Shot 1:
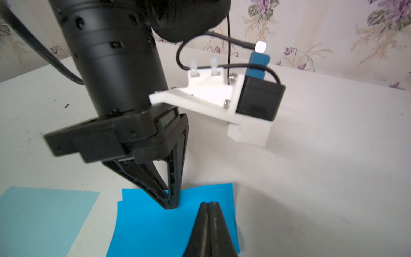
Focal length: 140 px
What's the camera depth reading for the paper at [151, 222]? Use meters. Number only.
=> 0.145
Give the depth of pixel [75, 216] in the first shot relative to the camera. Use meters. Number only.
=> 0.152
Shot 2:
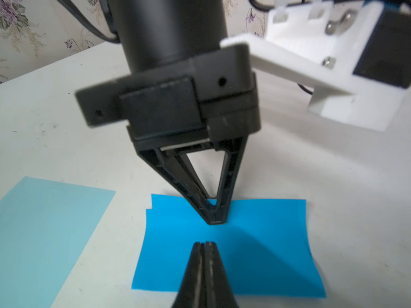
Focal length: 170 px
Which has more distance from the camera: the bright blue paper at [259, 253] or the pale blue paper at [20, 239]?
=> pale blue paper
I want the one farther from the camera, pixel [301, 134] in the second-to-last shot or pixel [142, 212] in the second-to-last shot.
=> pixel [301, 134] in the second-to-last shot
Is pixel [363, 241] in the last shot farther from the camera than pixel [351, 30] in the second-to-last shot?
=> nope
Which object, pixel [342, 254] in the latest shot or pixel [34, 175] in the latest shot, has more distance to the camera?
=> pixel [34, 175] in the latest shot
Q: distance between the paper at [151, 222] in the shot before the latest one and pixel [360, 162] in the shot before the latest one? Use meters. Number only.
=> 0.252
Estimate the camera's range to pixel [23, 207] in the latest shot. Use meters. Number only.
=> 0.164
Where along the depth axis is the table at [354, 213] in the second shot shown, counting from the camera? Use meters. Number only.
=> 0.135
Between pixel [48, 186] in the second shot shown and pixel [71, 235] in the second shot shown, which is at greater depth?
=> pixel [48, 186] in the second shot shown
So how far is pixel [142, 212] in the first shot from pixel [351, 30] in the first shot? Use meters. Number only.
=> 0.496
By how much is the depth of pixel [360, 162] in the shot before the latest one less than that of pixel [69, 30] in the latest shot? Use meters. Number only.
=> 0.297
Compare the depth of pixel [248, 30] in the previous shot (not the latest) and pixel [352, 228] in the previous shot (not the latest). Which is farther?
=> pixel [248, 30] in the previous shot (not the latest)
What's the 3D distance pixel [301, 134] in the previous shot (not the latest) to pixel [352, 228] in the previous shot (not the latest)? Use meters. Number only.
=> 0.110
